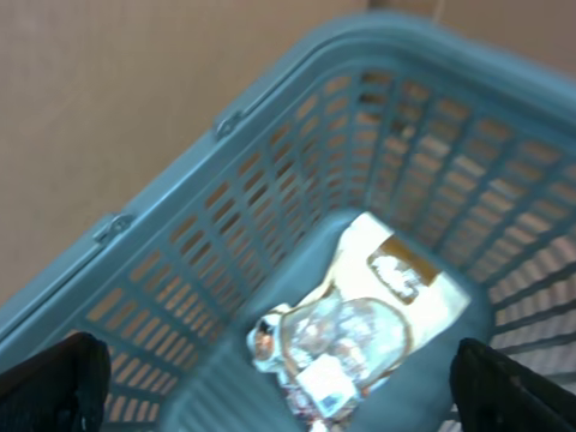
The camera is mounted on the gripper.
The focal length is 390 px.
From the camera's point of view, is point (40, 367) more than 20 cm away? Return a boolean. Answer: False
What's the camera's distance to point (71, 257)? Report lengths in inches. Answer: Around 9.0 in.
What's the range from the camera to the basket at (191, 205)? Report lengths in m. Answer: Around 0.277 m.
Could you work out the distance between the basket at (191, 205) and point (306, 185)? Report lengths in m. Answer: Around 0.162 m.
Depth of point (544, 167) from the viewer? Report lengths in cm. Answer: Around 29.9 cm.
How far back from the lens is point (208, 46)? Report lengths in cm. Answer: Around 35.5 cm.
